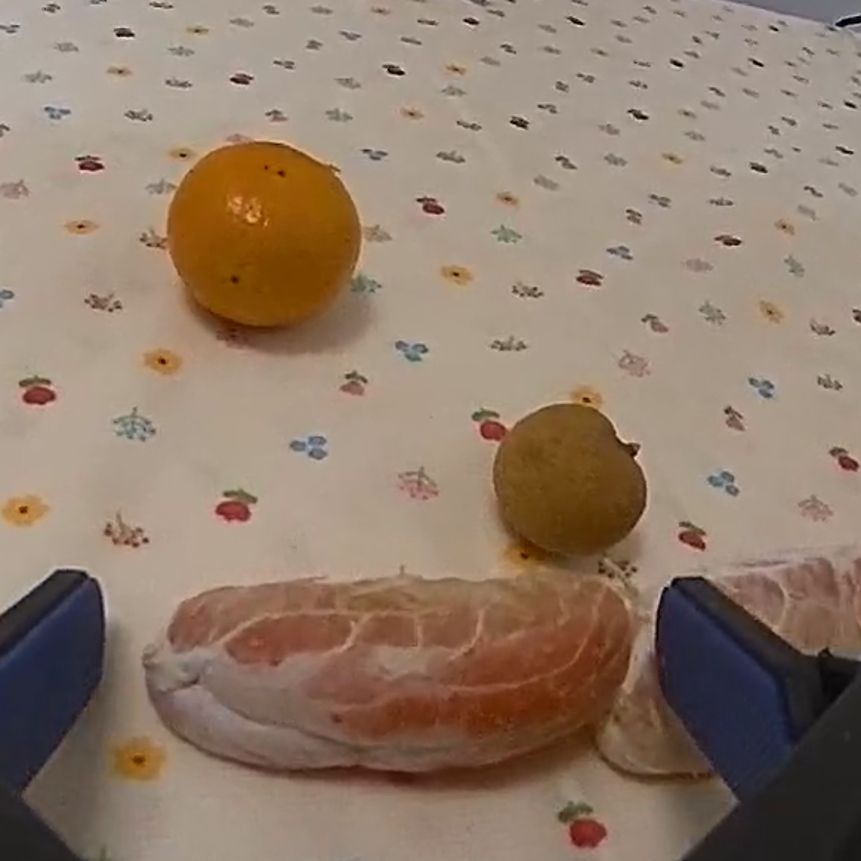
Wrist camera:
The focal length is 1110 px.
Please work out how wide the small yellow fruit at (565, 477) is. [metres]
My estimate is 0.026 metres.
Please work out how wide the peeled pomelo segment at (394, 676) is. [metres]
My estimate is 0.027 metres.
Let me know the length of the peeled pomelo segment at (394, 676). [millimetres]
Probably 68 millimetres.
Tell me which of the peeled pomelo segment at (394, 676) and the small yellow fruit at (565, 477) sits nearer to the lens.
The peeled pomelo segment, by the look of it.
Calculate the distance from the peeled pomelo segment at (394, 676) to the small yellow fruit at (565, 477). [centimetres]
Best guess: 5.8 centimetres.
